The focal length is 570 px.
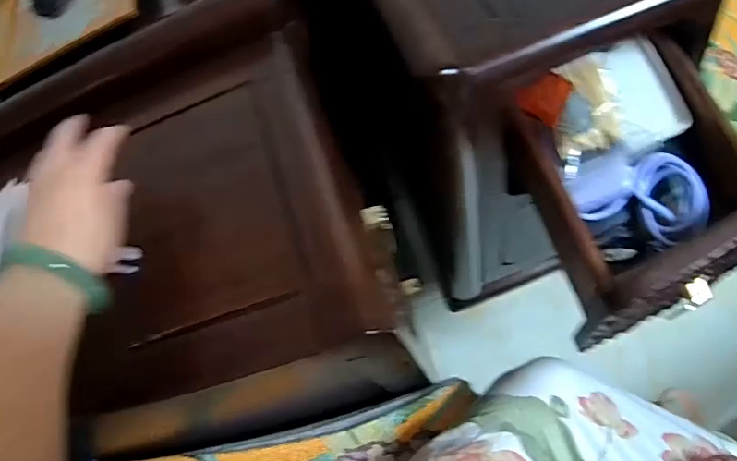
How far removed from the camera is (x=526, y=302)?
94.6 cm

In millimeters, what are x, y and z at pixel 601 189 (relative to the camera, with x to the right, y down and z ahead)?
(203, -30, 463)

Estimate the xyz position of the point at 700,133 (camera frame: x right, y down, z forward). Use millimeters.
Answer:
(316, -79, 463)

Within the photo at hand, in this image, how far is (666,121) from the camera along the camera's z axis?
1.557 ft

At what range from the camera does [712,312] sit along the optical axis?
845 millimetres

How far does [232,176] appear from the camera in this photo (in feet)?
1.418

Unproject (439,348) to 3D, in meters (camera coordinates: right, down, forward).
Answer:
(0.129, 0.210, 0.996)

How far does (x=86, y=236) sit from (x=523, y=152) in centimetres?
36.1

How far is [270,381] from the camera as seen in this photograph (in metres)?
0.604

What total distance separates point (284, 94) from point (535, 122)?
224 millimetres

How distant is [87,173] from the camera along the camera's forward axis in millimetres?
336

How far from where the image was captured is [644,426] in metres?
0.454

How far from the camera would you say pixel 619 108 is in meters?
0.469

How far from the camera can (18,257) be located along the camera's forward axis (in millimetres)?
302
